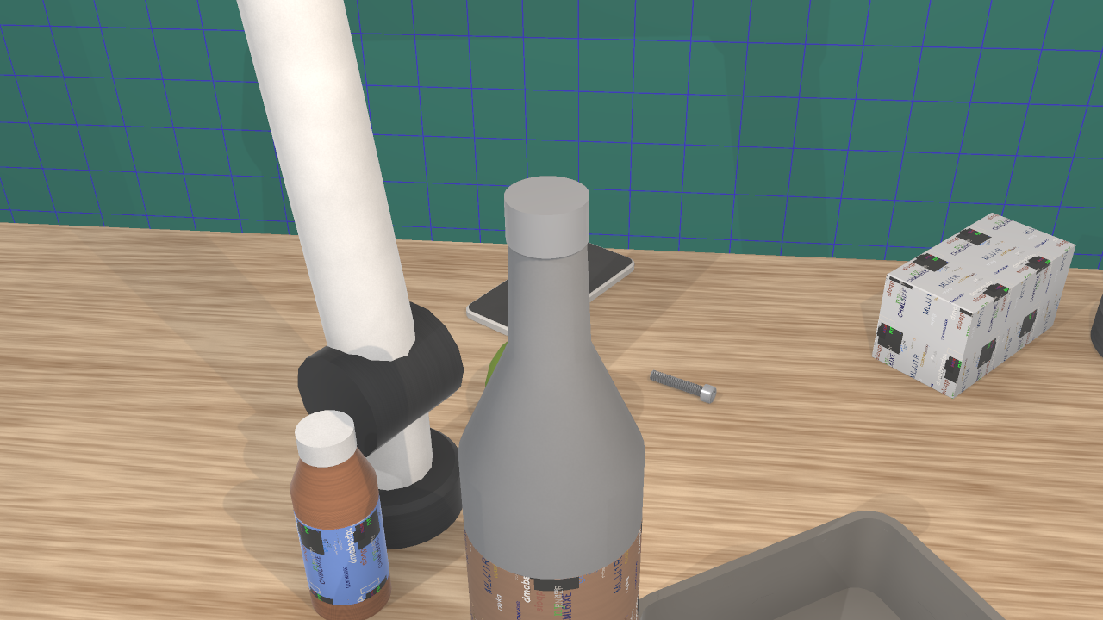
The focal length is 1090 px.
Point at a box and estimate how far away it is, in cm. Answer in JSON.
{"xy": [971, 302], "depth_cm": 73.6}
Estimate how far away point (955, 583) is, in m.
0.550
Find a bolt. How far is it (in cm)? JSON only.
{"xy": [685, 386], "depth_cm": 76.9}
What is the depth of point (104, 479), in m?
0.709
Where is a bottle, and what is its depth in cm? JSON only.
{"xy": [551, 437], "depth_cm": 40.8}
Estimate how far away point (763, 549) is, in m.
0.571
